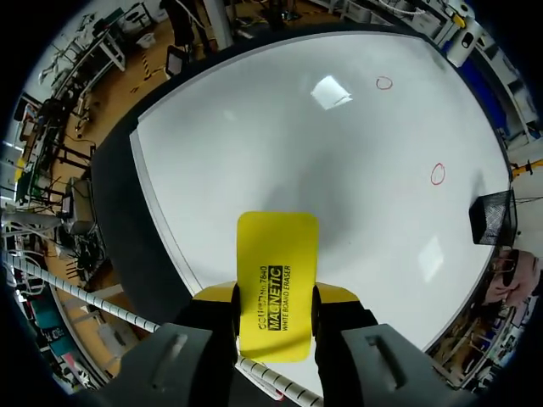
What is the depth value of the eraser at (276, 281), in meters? 0.091
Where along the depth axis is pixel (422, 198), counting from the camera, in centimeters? 17.4
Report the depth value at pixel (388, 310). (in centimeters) 16.1
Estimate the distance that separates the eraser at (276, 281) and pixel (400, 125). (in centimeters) 24.8
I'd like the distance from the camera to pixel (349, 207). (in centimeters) 17.5
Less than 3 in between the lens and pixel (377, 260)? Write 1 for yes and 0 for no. 0
